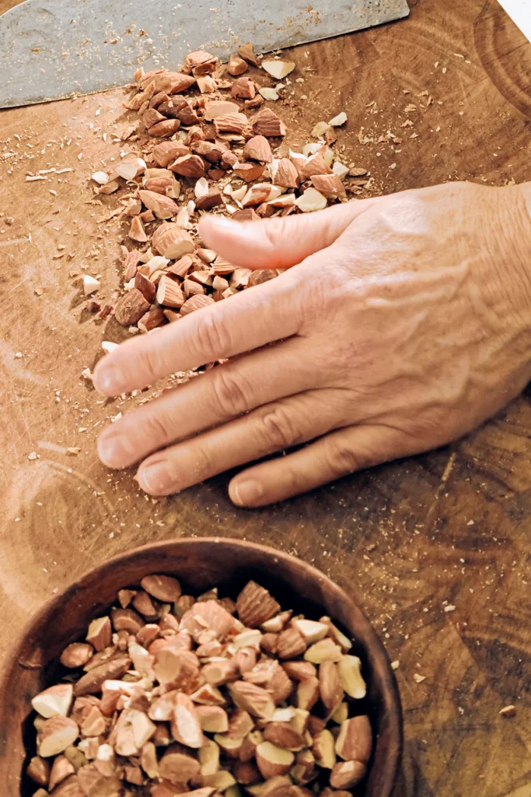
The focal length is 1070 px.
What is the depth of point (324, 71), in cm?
44.0
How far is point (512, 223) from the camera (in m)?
0.375
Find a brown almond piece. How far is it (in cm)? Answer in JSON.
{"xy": [102, 675], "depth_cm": 32.9}
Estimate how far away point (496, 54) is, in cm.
42.7
